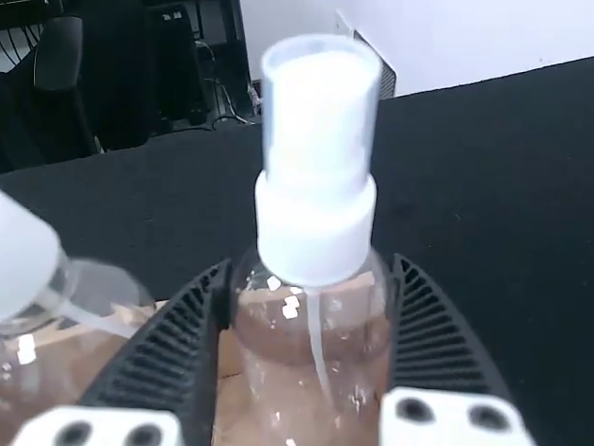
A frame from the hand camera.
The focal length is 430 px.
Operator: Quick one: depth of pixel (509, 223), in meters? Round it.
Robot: 0.22 m.
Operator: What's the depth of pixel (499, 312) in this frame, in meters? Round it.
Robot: 0.19 m.
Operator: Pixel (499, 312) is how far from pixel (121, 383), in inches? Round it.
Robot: 6 in.
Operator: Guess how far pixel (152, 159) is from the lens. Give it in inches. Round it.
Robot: 11 in.
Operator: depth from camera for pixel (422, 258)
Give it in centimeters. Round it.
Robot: 21 cm.
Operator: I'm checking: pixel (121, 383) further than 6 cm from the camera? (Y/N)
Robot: Y.
